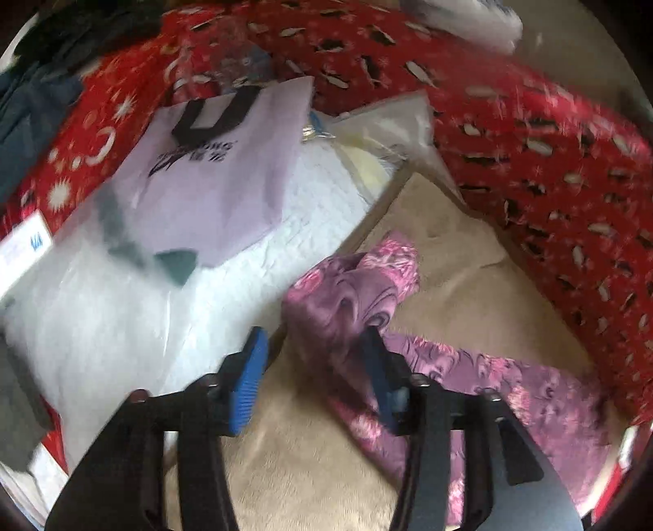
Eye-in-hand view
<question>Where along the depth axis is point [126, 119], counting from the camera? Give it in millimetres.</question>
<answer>191 millimetres</answer>
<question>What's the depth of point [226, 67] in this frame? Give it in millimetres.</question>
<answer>235 millimetres</answer>
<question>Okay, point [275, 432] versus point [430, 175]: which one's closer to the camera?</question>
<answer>Point [275, 432]</answer>
